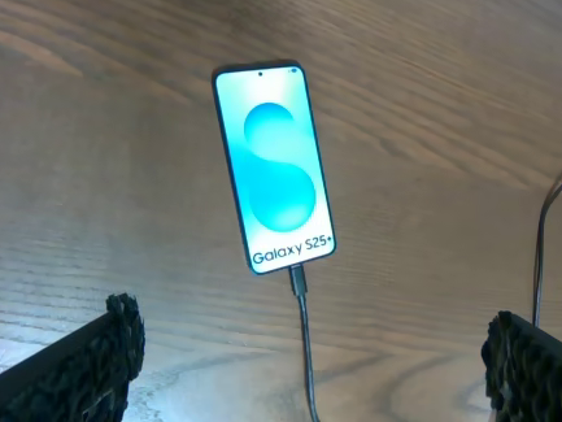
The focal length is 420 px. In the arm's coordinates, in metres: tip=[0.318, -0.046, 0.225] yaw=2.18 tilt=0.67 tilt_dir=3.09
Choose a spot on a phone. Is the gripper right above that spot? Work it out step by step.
Phone: at (274, 166)
Going straight down, the gripper lands at: (171, 250)
Gap right in the image ~ 0.073 m
Gap up in the image ~ 0.064 m
Image right, in the arm's axes = (cos(yaw), sin(yaw)) = (cos(2.18), sin(2.18)) = (-0.572, 0.820)
Image up, in the arm's axes = (-sin(yaw), cos(yaw)) = (-0.820, -0.572)
Move = gap right * image right + gap up * image up = 0.073 * (-0.572, 0.820) + 0.064 * (-0.820, -0.572) = (-0.094, 0.023) m
Target = tip + move = (0.318, -0.046) + (-0.094, 0.023) = (0.224, -0.023) m
Distance to move = sqrt((-0.094)**2 + 0.023**2) = 0.097 m
Lined up (within 0.02 m)? 0.097 >= 0.02, so no
